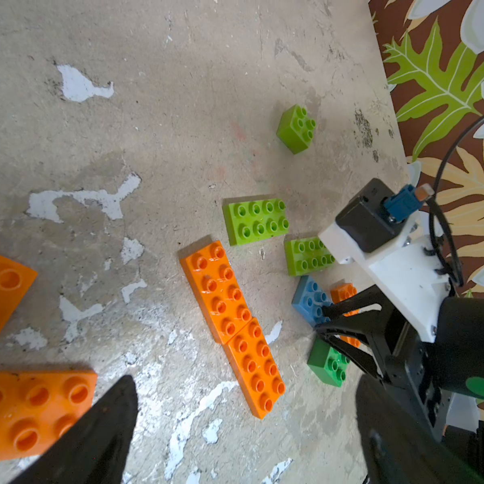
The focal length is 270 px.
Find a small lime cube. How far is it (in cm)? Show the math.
Position in the image: (297, 128)
Opposite edges: (283, 112), (310, 144)
Size in the image = sqrt((310 - 283)^2 + (144 - 112)^2) = 42 px
True size ≈ 4.2 cm
Depth = focal length * true size / size in the image = 270 * 4.2 / 42 = 27.0 cm
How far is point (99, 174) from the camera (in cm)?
16.3
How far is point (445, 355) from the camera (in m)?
0.165
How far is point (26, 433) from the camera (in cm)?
11.9
